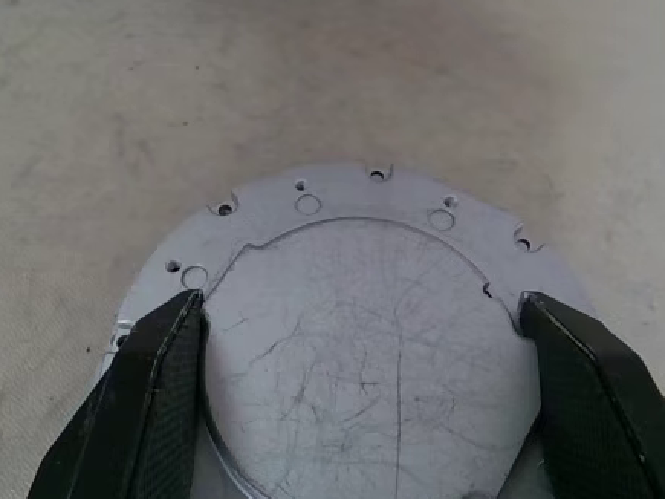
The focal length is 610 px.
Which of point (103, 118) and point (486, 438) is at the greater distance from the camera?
Point (103, 118)
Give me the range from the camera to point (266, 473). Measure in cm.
9.0 cm
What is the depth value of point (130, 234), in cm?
13.1 cm
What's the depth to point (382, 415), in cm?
9.4 cm
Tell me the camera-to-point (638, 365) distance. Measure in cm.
8.1 cm
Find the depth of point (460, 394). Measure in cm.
9.6 cm
